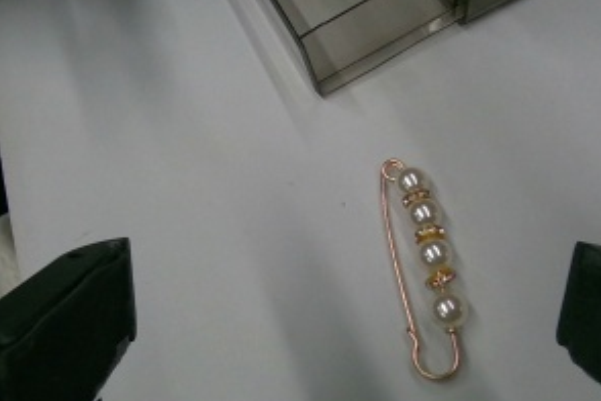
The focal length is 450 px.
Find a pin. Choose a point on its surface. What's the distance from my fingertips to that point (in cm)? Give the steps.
Where the fingertips would meet: at (334, 253), depth: about 11.2 cm
Pin: at (403, 176), depth: about 15.7 cm
Forward = object depth - fingertip depth = 15.7 - 11.2 = 4.5 cm
Right of the fingertips: about 2.8 cm
Down from the fingertips: about -2.4 cm
Distance = sqrt(forward^2 + right^2 + down^2) = sqrt(4.5^2 + 2.8^2 + (-2.4)^2) = 5.8 cm
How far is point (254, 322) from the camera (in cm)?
15.2
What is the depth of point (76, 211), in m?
0.186
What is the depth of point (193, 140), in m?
0.186
